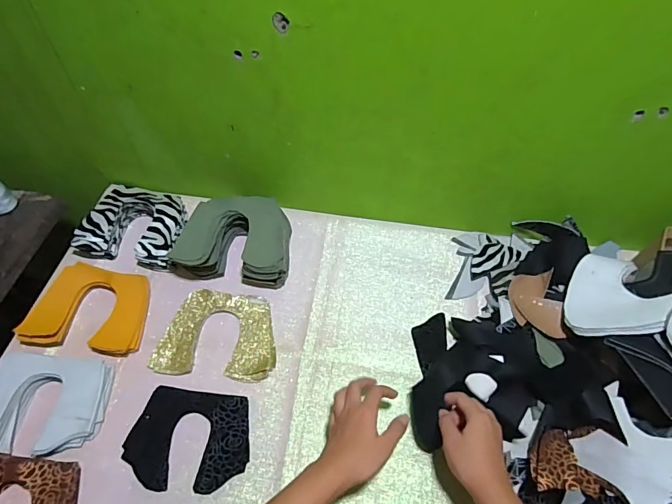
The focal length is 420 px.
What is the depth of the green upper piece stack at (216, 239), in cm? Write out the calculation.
Opposite edges: (168, 254), (289, 254)
Physical size ~ 19.5 cm
Size in pixels = 289 - 168 = 121 px
Distance from the camera = focal length * physical size / size in pixels = 420 * 19.5 / 121 = 67.7 cm
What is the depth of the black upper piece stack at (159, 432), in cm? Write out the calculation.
Opposite edges: (121, 446), (249, 446)
Physical size ~ 16.5 cm
Size in pixels = 249 - 121 = 128 px
Distance from the camera = focal length * physical size / size in pixels = 420 * 16.5 / 128 = 54.1 cm
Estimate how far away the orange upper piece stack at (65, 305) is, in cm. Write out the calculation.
Opposite edges: (14, 330), (144, 329)
Physical size ~ 19.2 cm
Size in pixels = sqrt((144 - 14)**2 + (330 - 329)**2) = 130 px
Distance from the camera = focal length * physical size / size in pixels = 420 * 19.2 / 130 = 62.0 cm
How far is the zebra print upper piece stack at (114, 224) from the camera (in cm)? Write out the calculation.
Opposite edges: (83, 217), (179, 235)
Physical size ~ 16.5 cm
Size in pixels = sqrt((179 - 83)**2 + (235 - 217)**2) = 98 px
Distance from the camera = focal length * physical size / size in pixels = 420 * 16.5 / 98 = 70.7 cm
